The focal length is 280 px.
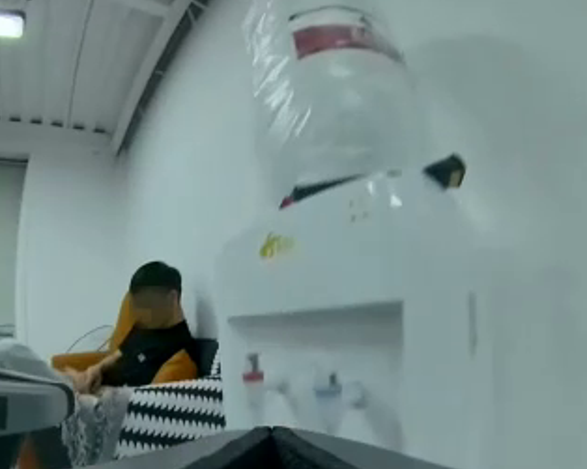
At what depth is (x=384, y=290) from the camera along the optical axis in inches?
7.99

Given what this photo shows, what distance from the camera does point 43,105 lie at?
2221mm

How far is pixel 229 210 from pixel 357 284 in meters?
0.875

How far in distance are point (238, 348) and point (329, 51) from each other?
412mm

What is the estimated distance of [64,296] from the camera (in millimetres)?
2247

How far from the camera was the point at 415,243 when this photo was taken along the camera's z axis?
20.0 centimetres

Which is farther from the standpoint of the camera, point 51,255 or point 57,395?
point 51,255

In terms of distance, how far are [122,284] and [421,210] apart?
9.501 feet

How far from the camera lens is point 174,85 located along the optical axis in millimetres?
1876

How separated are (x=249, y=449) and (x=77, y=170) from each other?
3587mm

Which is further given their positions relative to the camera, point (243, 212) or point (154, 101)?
point (154, 101)

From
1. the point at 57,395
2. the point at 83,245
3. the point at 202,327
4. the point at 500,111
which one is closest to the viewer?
the point at 57,395

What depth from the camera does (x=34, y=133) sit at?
240.9 cm

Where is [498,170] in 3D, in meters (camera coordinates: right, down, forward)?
(0.326, -0.113, 0.408)

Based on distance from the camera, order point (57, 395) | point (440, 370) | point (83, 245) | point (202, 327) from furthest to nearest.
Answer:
point (83, 245)
point (202, 327)
point (440, 370)
point (57, 395)

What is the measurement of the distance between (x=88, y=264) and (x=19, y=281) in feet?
2.350

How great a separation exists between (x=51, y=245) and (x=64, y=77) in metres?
1.607

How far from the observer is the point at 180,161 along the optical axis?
1.506 m

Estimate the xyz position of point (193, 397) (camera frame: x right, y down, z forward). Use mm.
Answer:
(-253, 404, 608)

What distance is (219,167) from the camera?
1.140 metres

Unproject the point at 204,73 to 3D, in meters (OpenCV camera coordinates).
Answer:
(-0.467, -0.891, 1.449)

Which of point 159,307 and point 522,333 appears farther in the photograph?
point 159,307

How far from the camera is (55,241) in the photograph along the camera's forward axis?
7.662ft
